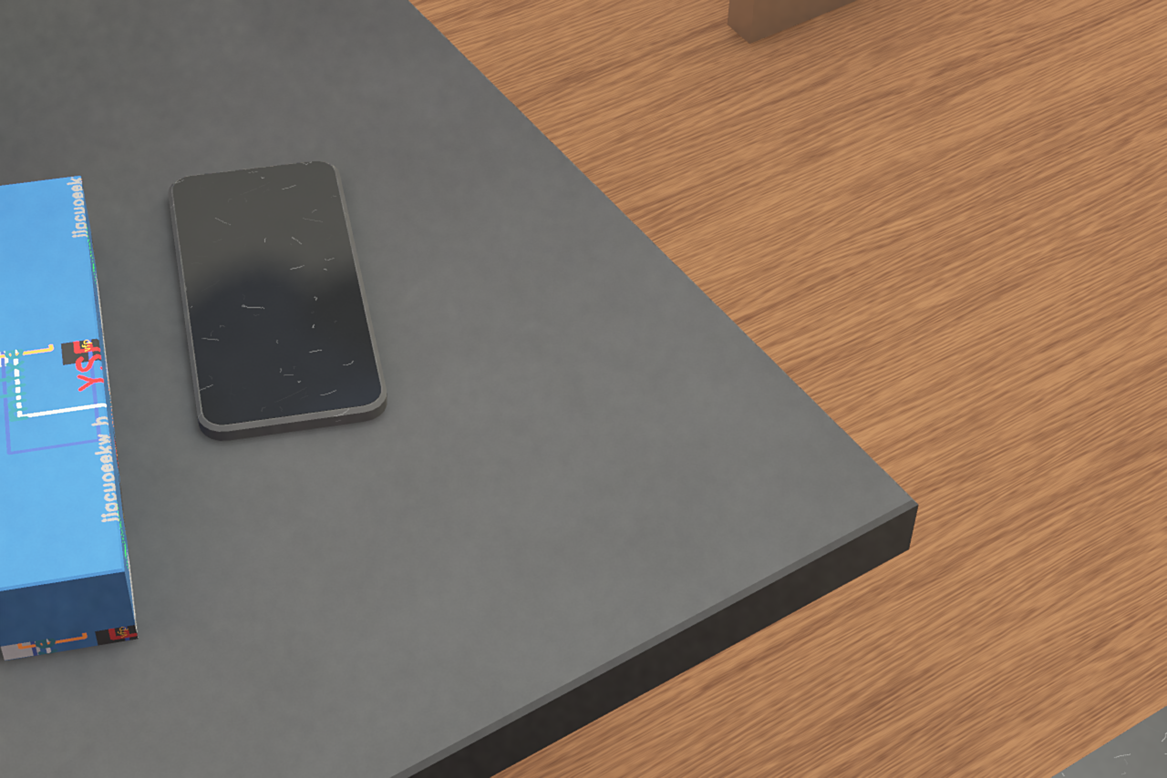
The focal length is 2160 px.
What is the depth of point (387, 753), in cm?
70.8
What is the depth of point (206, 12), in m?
0.98
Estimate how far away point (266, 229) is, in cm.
87.0
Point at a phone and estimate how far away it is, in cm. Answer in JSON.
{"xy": [273, 301], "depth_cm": 84.1}
